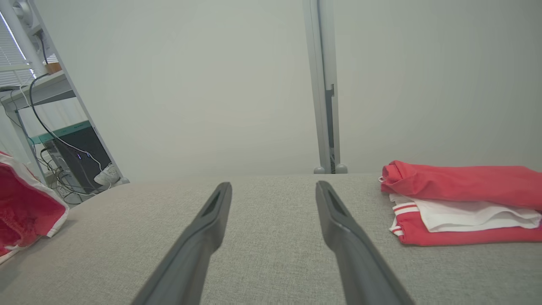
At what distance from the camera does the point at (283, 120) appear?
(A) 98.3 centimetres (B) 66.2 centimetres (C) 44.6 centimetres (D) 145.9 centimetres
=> B
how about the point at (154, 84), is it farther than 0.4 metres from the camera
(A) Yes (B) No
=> A
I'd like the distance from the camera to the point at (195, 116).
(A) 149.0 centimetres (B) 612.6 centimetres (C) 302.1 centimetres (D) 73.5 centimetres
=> D
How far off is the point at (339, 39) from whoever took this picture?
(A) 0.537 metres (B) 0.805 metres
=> A
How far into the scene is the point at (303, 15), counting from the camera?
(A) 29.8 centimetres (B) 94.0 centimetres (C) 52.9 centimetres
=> C
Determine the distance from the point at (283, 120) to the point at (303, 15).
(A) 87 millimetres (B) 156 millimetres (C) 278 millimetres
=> C
